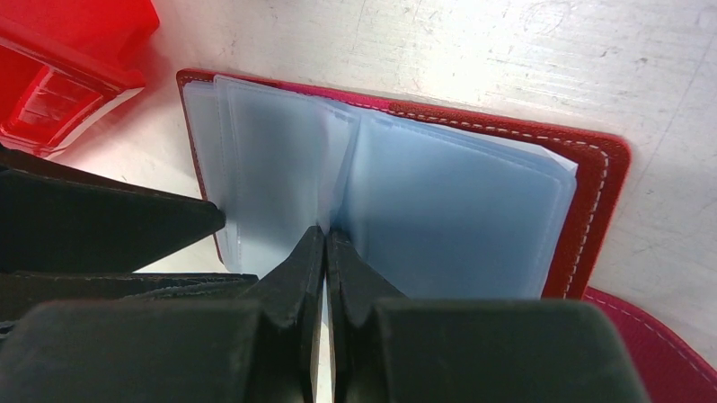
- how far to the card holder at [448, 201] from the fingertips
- approx. 0.054 meters
